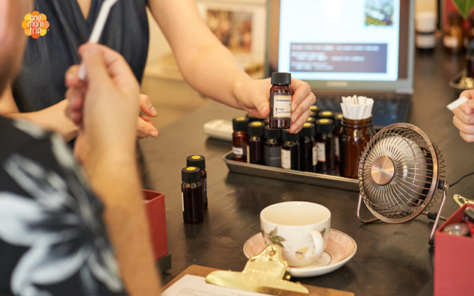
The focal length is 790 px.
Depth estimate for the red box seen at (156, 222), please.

1064 millimetres

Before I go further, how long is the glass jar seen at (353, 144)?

99 millimetres

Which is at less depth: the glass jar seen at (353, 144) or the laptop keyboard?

the glass jar

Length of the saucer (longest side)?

151 millimetres

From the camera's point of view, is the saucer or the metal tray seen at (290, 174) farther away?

the metal tray

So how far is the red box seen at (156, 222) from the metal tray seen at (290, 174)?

345 millimetres

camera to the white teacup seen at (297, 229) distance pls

1028 millimetres

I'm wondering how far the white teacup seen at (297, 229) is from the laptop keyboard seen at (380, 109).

766 millimetres

